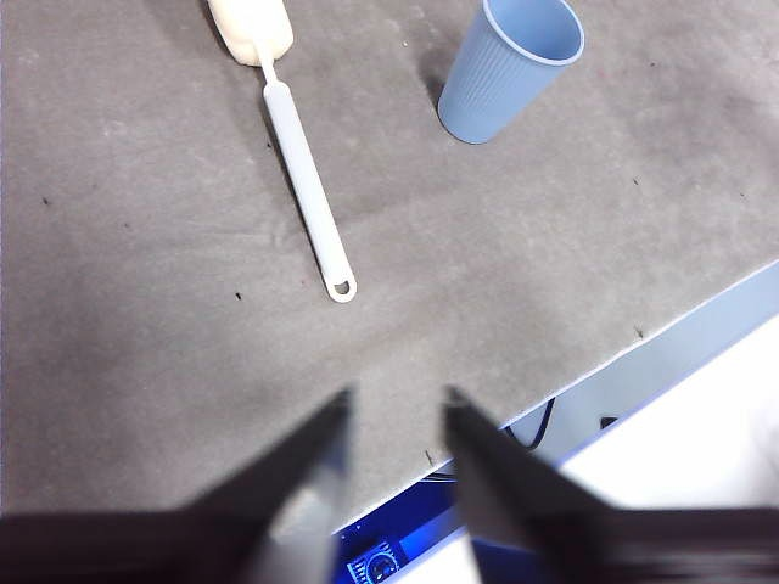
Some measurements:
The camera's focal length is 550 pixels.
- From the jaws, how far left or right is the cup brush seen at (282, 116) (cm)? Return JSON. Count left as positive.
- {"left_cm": 8.1}
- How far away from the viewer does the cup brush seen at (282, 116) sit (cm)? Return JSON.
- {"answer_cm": 39.0}
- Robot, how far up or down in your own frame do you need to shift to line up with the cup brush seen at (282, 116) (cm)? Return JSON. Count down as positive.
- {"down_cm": -5.2}
